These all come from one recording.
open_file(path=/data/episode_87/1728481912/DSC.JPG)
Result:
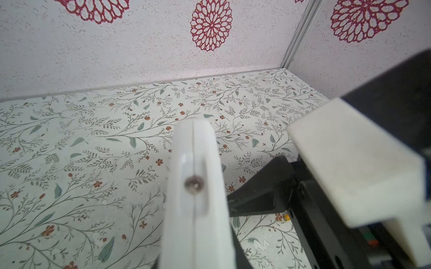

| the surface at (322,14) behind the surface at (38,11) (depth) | 260 mm. |
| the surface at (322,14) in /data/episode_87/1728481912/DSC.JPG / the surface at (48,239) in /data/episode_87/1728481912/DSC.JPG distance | 1060 mm. |
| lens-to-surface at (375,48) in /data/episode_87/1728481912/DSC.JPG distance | 520 mm. |
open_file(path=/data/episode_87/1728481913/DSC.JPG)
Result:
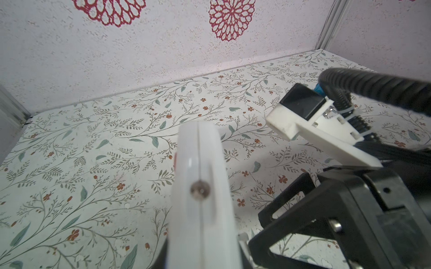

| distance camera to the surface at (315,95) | 135 mm. |
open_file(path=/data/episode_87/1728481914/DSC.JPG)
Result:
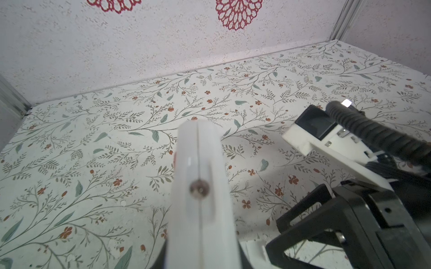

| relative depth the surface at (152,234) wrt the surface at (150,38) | -255 mm. |
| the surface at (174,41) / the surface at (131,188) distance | 445 mm. |
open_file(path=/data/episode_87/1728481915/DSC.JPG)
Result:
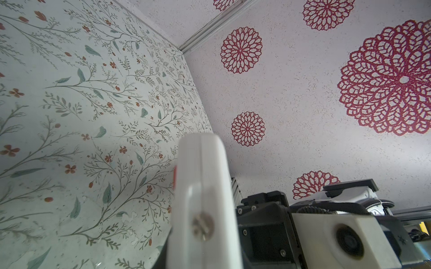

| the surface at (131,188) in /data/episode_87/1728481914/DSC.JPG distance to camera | 267 mm. |
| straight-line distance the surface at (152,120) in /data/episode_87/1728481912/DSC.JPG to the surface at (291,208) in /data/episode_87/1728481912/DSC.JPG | 392 mm. |
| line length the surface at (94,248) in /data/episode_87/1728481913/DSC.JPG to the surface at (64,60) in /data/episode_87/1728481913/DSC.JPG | 490 mm. |
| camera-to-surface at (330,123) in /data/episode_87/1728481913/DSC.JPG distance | 133 mm. |
